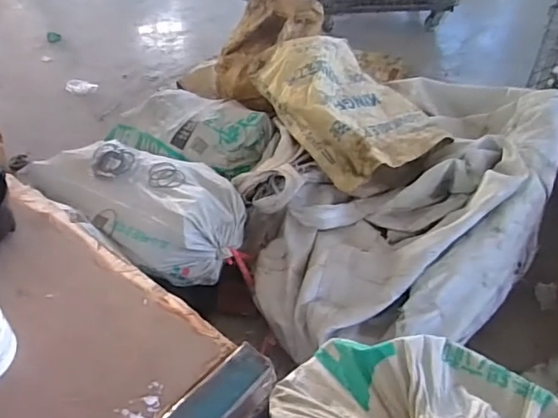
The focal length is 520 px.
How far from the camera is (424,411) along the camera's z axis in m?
0.570

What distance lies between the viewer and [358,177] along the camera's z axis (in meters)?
1.586

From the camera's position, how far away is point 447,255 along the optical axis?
1.423m

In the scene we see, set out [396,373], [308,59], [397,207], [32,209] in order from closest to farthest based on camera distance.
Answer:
1. [396,373]
2. [32,209]
3. [397,207]
4. [308,59]

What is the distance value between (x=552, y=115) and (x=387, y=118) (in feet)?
1.549

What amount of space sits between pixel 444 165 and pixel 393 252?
0.299 m

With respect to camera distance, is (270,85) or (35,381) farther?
(270,85)

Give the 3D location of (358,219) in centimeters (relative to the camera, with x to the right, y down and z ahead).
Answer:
(22.6, 3.3, 155.7)

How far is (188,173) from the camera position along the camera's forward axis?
159.2cm

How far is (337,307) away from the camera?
1.370 meters

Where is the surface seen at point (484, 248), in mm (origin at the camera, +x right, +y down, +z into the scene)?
(512, 101, 1374)

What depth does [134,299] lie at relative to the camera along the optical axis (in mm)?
623

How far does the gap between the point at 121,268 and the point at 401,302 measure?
86.3 cm

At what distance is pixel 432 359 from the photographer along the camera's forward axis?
62.3 centimetres

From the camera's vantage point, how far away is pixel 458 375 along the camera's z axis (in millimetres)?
630

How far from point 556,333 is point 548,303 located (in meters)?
0.092

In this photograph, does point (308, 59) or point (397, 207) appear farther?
point (308, 59)

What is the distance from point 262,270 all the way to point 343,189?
0.348 m

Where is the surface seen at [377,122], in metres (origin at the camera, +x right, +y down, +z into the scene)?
(0.318, -0.281, 1.769)

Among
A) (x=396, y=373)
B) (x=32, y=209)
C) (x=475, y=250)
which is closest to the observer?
(x=396, y=373)

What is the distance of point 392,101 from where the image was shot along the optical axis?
185.3cm

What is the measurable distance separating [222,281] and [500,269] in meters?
0.762

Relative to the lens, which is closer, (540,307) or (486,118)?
(540,307)
